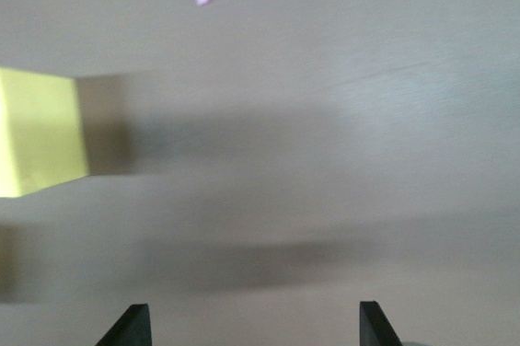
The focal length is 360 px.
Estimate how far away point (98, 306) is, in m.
0.252
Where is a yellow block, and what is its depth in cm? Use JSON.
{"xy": [32, 129], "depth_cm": 19.0}
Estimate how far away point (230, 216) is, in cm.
23.4
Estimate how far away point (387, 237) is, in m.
0.229
